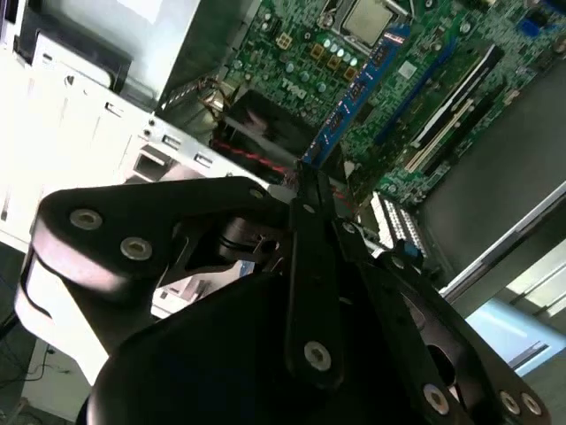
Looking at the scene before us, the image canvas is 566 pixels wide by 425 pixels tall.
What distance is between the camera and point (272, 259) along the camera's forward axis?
111mm

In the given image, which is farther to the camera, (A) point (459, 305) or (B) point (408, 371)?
(A) point (459, 305)

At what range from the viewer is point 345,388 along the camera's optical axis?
70mm

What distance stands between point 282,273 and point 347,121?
0.333 ft

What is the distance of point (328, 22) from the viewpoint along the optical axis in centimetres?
30.9

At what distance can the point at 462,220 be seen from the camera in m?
0.309

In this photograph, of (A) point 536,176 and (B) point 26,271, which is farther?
(A) point 536,176

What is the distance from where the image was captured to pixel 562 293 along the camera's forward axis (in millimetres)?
442

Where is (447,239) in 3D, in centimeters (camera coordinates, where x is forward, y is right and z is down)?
(31.7, 15.1, 2.7)

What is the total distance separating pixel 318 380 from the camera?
0.061 metres

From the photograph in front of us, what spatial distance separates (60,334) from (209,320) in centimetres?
3.9

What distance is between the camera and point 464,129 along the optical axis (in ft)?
1.109

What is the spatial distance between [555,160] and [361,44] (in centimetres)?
18.0

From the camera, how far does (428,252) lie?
317mm

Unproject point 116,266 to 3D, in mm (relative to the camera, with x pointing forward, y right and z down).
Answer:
(69, -33, 11)

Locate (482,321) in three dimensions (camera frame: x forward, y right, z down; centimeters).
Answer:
(44.1, 25.5, 14.3)

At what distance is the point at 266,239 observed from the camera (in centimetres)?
11.6

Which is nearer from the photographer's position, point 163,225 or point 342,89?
point 163,225

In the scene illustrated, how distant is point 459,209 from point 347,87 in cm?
15.5

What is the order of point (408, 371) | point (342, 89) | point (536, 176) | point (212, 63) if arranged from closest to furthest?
point (408, 371) → point (536, 176) → point (212, 63) → point (342, 89)

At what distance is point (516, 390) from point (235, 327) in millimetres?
73

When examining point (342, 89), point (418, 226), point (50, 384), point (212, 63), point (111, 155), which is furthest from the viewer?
point (50, 384)

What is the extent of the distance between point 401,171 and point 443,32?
0.134m
